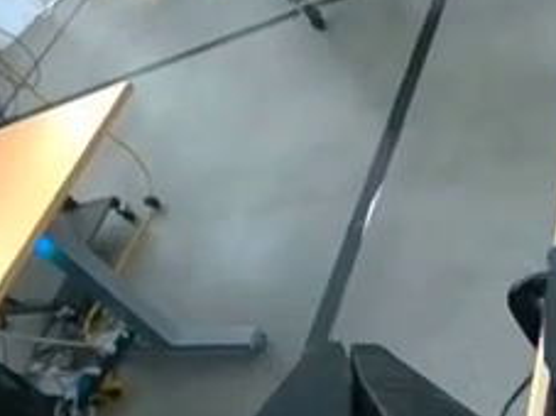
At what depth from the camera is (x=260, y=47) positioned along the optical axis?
146.34 inches

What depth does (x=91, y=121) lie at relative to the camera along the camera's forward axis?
2001mm

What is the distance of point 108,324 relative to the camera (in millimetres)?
2757

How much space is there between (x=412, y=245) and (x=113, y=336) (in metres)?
1.072

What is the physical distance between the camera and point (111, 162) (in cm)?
370.3

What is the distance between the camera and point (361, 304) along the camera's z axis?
7.295 feet

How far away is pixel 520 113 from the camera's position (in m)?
2.391

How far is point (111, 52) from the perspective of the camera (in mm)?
4865

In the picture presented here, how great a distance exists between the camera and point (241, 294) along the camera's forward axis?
2.556 meters

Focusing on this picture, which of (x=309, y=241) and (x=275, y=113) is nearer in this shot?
(x=309, y=241)

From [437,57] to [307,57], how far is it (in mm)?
725

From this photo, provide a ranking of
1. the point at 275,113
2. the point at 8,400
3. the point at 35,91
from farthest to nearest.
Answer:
the point at 35,91, the point at 275,113, the point at 8,400

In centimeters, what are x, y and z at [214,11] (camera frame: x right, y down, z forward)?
(-34.2, -104.9, 427.7)

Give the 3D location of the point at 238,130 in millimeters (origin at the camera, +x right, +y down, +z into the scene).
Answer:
(-165, -318, 3315)

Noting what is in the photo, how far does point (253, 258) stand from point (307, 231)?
0.207 metres

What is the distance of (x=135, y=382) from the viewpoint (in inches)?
100.37

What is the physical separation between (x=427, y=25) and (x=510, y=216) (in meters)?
1.126

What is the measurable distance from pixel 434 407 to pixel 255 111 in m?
3.292

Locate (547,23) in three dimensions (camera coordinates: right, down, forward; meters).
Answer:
(0.877, -0.601, 2.605)

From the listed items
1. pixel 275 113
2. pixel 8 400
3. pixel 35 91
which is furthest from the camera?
pixel 35 91

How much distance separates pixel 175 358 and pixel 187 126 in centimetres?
140.2
